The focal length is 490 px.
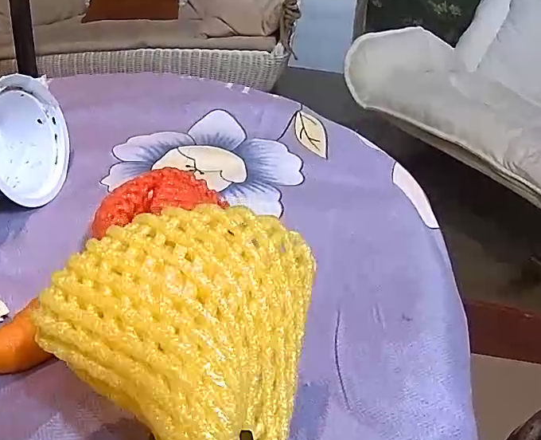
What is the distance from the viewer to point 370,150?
38.6cm

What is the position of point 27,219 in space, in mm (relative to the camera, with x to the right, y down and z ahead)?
(-156, -5, 293)

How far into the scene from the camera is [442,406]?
18.9cm

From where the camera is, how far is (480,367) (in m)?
1.06

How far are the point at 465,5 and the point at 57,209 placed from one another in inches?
81.77

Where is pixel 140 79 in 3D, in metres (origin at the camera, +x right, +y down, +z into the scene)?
(-0.122, -0.143, 0.460)

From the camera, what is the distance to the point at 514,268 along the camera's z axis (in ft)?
3.84

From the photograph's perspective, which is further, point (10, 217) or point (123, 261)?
point (10, 217)

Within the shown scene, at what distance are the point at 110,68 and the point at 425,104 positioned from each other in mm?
858

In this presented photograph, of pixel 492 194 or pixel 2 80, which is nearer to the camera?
pixel 2 80

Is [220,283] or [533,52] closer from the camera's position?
[220,283]

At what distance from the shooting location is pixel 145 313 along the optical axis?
122mm

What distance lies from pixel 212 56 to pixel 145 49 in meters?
0.19

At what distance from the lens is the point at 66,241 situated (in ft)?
0.90

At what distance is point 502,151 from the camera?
1.02 m

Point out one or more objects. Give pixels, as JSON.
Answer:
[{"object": "yellow foam net", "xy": [184, 308]}]

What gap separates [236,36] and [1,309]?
129.0 cm

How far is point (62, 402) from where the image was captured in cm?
17.2
